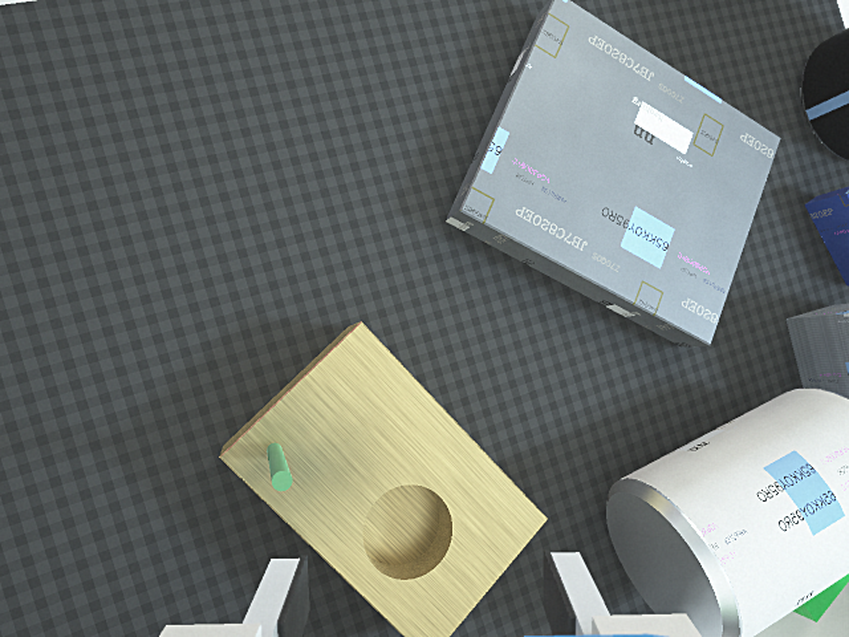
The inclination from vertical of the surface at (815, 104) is 0 degrees.
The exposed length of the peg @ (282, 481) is 6.1 centimeters.
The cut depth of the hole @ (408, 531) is 1.7 centimeters.
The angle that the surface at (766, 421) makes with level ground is 80 degrees.
